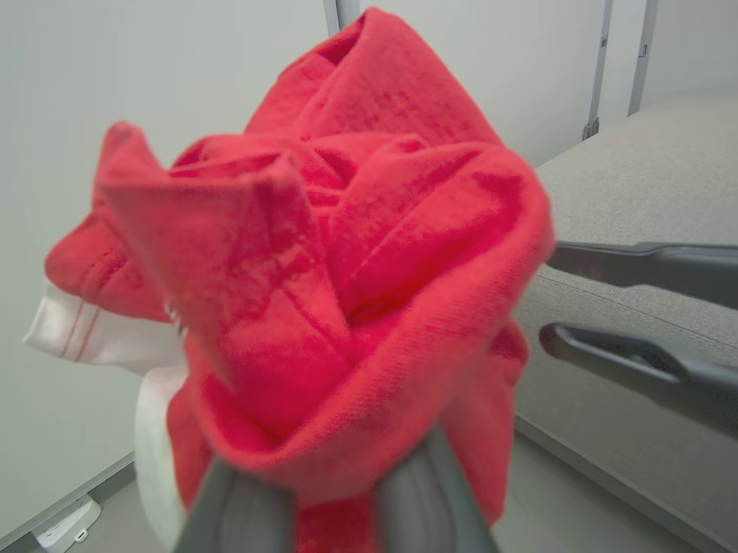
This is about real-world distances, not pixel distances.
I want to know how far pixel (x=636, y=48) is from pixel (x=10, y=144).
~170.1 centimetres
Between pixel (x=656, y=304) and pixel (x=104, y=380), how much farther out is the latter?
~17.6 centimetres
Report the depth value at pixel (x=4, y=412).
~48.1 centimetres
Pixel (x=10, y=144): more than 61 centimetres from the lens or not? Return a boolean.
false
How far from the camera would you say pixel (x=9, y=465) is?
~50.7 centimetres
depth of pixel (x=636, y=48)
~126.4 centimetres
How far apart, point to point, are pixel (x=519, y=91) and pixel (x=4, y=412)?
~131.2 centimetres
